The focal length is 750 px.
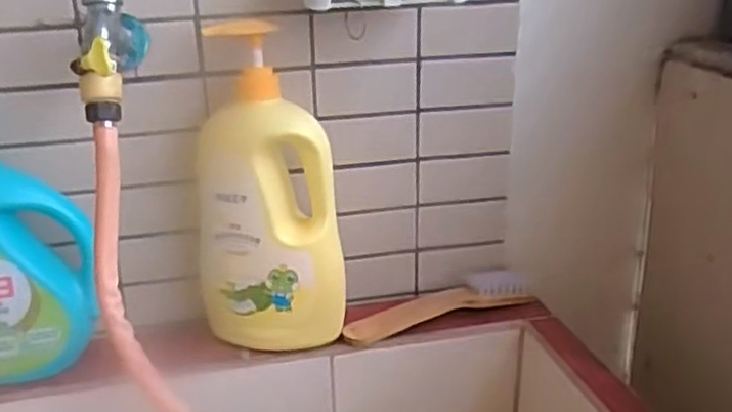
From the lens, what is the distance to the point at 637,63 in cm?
75.4

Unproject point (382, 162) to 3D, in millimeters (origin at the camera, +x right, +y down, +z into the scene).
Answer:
(16, -42, 721)

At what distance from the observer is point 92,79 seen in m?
0.504

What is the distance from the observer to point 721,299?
711 millimetres

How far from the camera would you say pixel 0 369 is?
0.629 meters

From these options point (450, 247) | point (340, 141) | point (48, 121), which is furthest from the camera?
point (450, 247)

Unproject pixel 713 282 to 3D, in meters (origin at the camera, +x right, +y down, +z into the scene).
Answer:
(0.330, 0.073, 0.723)

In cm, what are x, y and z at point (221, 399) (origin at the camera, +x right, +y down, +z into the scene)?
(-12.9, 17.3, 66.6)

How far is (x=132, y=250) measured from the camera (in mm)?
702

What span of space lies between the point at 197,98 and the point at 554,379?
0.421 meters

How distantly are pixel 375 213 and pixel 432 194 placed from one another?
0.203ft

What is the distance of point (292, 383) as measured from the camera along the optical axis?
68.6cm

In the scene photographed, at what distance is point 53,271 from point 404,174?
0.332 metres

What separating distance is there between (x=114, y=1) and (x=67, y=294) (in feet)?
0.838

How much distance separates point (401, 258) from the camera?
76.1cm

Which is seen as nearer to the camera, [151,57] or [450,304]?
[151,57]

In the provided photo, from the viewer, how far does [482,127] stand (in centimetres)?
73.8

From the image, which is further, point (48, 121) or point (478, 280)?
point (478, 280)

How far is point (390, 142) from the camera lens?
2.356 ft

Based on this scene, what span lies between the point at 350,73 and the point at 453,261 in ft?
0.747

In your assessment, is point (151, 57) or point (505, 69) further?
point (505, 69)

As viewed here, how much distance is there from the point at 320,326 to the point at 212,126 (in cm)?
20.1

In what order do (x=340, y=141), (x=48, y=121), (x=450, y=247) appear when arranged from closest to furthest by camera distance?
1. (x=48, y=121)
2. (x=340, y=141)
3. (x=450, y=247)
